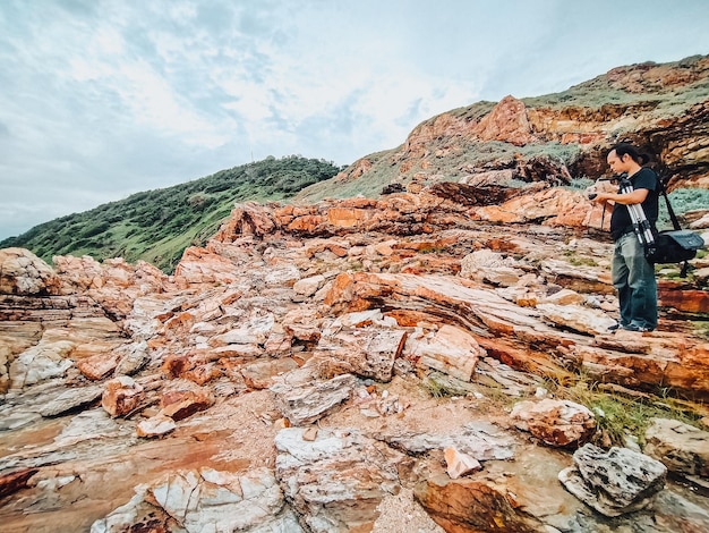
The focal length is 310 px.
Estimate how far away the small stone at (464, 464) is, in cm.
266.6
